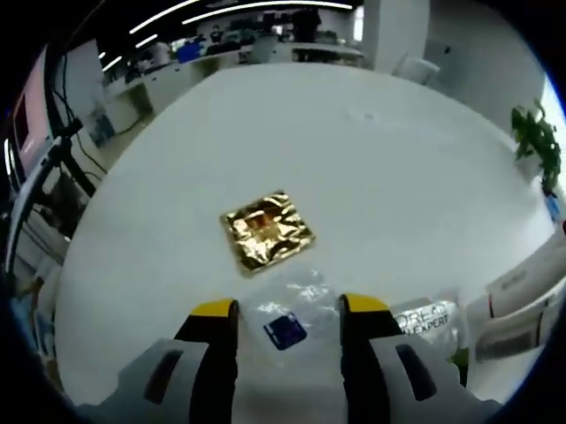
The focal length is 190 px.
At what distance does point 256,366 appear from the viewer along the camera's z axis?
0.308ft

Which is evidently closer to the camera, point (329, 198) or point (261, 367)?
point (261, 367)

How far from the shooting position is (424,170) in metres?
0.199

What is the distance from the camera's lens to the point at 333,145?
226 mm

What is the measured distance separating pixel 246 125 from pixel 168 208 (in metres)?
0.171

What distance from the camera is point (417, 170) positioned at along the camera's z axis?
0.655 feet

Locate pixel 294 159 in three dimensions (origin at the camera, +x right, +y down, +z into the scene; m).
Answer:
(0.008, -0.059, 0.211)

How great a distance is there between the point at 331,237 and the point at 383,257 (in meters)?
0.048

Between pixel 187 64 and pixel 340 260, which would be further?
pixel 187 64

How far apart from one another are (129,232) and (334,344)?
23.0 cm

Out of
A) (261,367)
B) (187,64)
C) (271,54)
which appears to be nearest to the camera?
(261,367)

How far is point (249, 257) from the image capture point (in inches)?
5.59

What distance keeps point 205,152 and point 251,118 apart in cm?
10.2

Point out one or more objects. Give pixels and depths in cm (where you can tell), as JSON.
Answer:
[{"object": "clear plastic sachet", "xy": [294, 305]}, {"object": "white worktop", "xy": [354, 159], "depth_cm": 20.9}, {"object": "crumpled gold foil sachet", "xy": [266, 230], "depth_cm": 15.5}, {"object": "clear packet", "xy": [427, 319]}]

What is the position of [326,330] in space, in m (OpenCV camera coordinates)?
(0.027, 0.082, 0.108)

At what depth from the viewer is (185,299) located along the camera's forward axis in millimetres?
121

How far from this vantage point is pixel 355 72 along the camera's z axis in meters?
0.528

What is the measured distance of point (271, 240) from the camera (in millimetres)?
150
